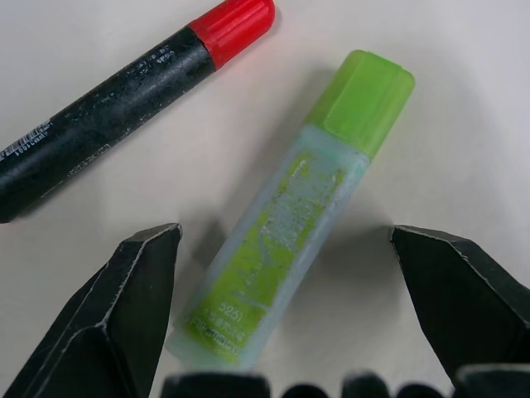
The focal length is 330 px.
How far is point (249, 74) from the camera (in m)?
0.117
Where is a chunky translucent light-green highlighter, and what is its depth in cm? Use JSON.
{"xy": [286, 211], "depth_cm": 9.0}
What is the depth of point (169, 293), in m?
0.082
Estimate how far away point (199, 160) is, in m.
0.112
